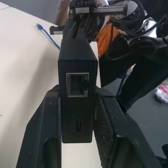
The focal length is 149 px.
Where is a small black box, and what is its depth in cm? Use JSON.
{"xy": [77, 96], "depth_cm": 7.9}
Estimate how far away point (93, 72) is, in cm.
7.6
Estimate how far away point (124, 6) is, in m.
0.184
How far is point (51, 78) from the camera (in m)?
0.338
